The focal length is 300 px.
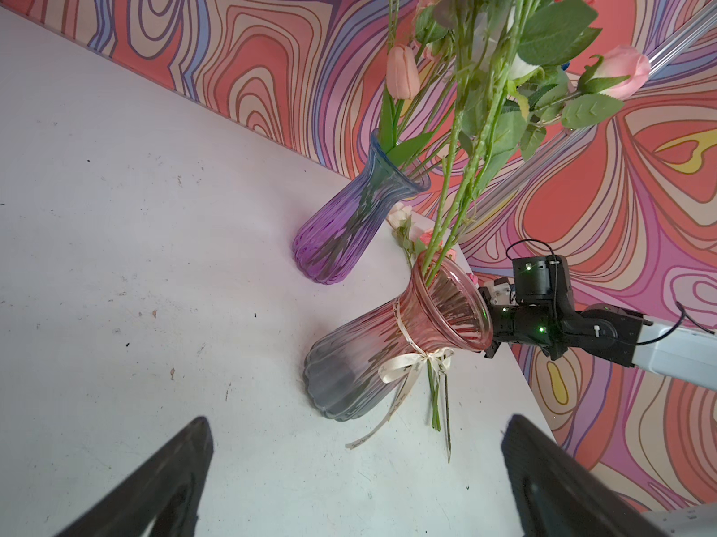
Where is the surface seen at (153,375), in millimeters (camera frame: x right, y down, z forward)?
(-195, 95, 288)

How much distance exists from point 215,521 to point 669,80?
113.7 cm

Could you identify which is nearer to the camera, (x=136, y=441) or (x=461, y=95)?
(x=461, y=95)

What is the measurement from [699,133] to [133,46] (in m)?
1.121

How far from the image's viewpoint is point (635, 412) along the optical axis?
2.092 feet

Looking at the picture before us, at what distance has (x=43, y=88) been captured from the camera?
37.8 cm

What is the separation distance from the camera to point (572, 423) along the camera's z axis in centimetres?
71.9

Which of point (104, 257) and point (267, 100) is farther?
point (267, 100)

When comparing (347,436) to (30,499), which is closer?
(30,499)

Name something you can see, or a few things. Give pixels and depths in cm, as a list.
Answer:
- pink-to-grey vase (390, 343): 29.4 cm
- purple vase (343, 223): 42.6 cm

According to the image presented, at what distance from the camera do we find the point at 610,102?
0.333 meters

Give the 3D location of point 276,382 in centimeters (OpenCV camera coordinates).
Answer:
(-9.8, 12.6, 35.9)

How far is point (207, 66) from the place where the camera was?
0.543 meters

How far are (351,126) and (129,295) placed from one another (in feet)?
1.832

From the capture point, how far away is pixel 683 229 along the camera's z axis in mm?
633

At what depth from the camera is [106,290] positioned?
30.2cm

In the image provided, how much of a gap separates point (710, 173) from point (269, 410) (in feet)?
3.054

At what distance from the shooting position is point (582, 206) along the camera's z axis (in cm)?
78.6
